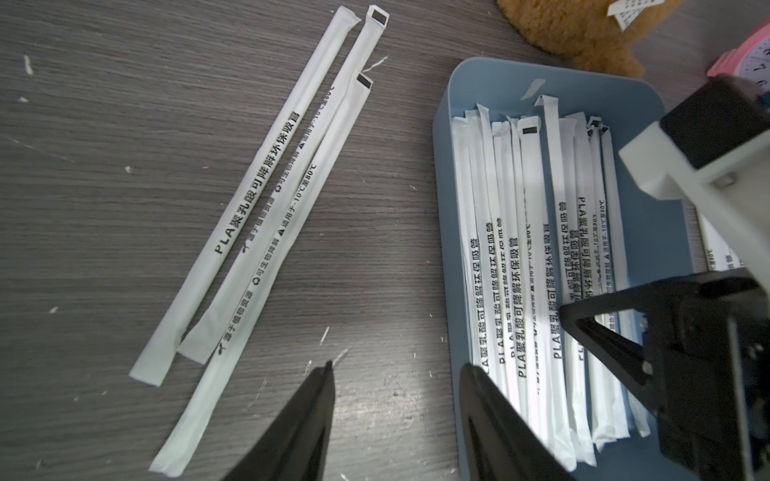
Input: The storage box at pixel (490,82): nearer than 13 cm to the end effector's fingertips? Yes or no?
Output: No.
